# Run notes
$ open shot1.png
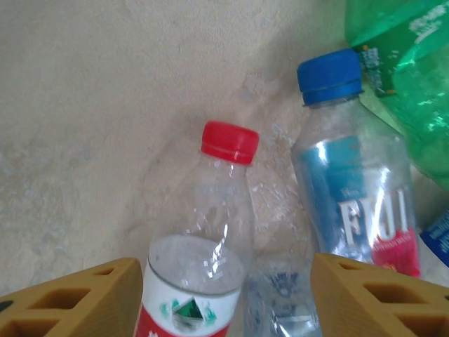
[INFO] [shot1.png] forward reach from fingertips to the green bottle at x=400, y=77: 6.5 cm
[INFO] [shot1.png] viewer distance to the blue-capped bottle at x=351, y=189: 13.0 cm
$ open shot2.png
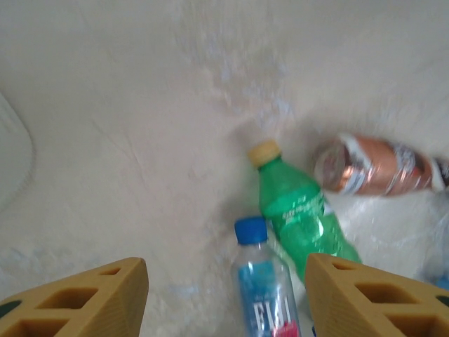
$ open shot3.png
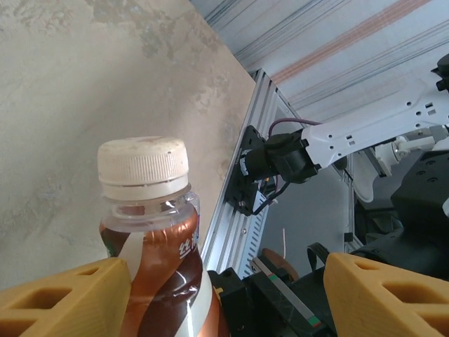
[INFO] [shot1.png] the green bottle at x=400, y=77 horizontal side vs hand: Right
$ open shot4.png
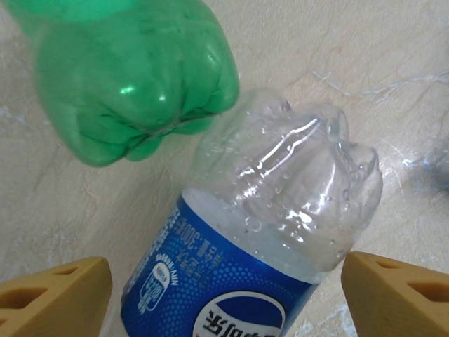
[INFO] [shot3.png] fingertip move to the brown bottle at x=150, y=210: Left 2.5 cm / up 1.9 cm / forward 0.6 cm
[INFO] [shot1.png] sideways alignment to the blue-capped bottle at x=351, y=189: Right 6.1 cm
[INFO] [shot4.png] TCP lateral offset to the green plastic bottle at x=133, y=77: Left 2.5 cm
